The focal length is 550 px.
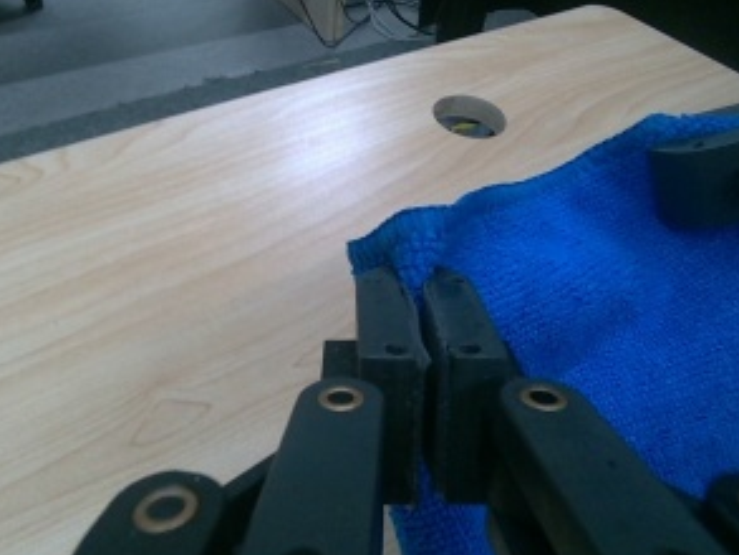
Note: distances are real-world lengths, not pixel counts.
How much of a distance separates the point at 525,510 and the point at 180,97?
4.699 feet

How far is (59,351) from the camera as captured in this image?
0.221 metres

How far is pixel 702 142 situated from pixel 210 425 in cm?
18.4

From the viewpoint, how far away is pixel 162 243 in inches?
10.43

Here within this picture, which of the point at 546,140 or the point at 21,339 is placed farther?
the point at 546,140

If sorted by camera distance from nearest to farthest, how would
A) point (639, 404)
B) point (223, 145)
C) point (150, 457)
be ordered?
1. point (639, 404)
2. point (150, 457)
3. point (223, 145)

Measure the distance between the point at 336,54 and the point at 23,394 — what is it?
1.517 meters

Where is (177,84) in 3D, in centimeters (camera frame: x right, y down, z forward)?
(-48.4, -48.6, 136.3)

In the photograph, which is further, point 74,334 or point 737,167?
point 74,334

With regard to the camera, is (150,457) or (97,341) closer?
(150,457)

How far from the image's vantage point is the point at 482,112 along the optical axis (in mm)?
373

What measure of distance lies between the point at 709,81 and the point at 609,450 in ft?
1.587

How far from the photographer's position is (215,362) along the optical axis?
226 mm

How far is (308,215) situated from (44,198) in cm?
13.6

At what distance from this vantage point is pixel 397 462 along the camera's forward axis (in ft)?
0.257

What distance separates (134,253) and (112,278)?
0.057 ft

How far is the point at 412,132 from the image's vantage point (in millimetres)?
348

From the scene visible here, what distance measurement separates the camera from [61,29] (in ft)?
4.819

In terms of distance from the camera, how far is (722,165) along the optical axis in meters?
0.134

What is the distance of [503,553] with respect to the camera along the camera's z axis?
0.221 feet

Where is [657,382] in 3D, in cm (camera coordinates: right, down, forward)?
(6.7, 2.4, 12.9)

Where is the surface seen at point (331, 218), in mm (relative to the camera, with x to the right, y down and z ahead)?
(-20, -31, 289)

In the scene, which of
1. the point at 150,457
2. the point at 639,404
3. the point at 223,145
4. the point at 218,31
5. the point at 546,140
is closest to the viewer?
the point at 639,404
